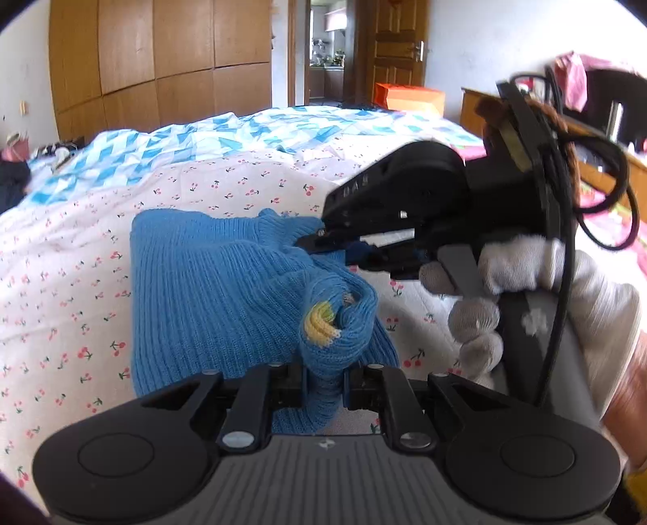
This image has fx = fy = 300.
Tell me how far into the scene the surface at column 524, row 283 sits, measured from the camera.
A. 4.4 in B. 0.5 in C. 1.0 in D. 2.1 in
A.
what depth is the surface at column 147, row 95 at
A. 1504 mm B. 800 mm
A.
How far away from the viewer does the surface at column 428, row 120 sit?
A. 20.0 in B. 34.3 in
B.
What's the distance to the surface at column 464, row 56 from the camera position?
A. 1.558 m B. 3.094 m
A.
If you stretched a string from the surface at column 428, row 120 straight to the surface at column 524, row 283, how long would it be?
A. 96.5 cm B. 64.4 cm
A.
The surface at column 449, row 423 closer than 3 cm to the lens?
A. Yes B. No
B.
